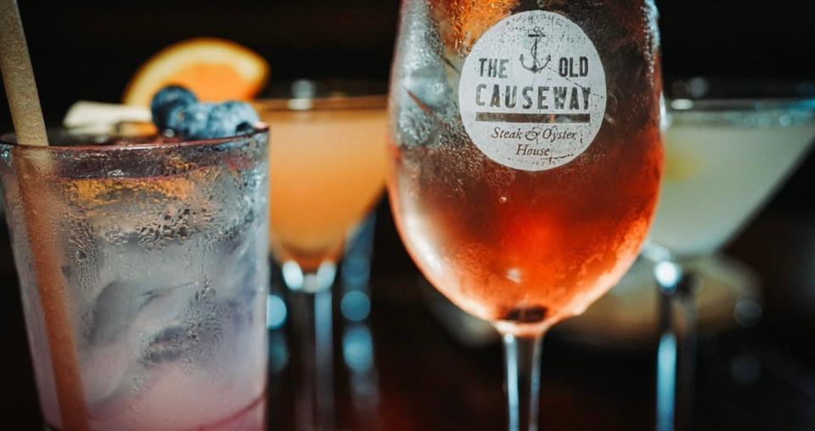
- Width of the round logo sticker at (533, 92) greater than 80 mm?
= No.
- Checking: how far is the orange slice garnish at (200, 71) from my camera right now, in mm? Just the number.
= 523
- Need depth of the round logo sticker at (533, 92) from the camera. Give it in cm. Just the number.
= 36.2
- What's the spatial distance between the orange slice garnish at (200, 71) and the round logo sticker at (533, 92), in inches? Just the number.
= 8.1
